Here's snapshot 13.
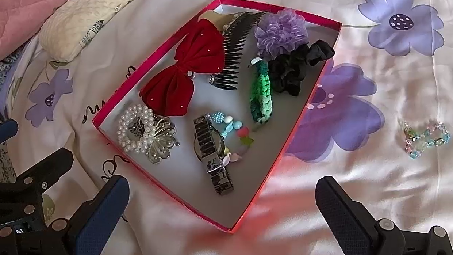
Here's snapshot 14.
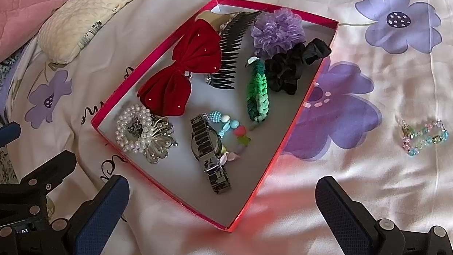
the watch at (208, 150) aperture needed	2.7 cm
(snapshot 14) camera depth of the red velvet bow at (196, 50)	25.6 cm
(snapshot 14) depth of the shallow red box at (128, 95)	28.2 cm
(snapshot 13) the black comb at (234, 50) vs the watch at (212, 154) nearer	the watch
